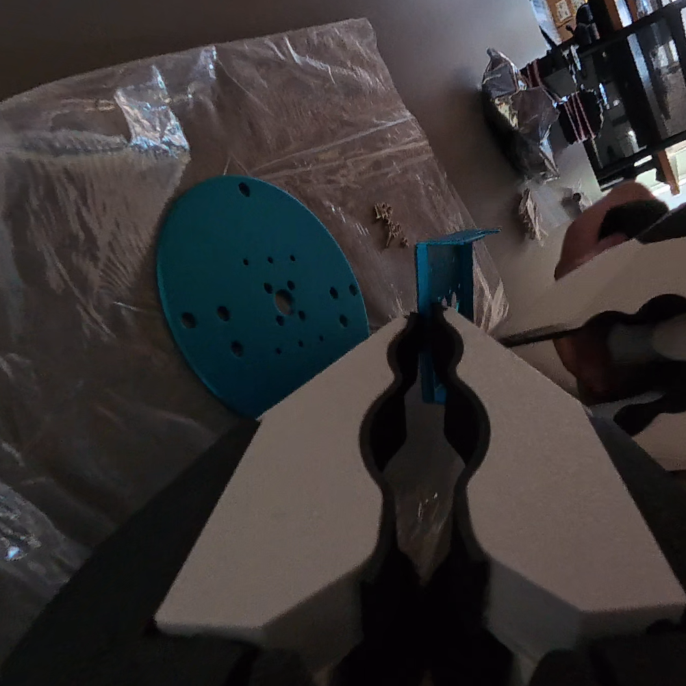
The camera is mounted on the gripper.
Has point (x=681, y=329) got more than 300 mm of space between it and the camera?
No.
is point (x=536, y=133) closer than 800 mm to the camera
Yes.
Please determine how far apart point (x=681, y=329) and point (x=391, y=0) are.
236 mm.
Is it point (x=665, y=639) or point (x=455, y=46) that's farther from the camera?
Point (x=455, y=46).
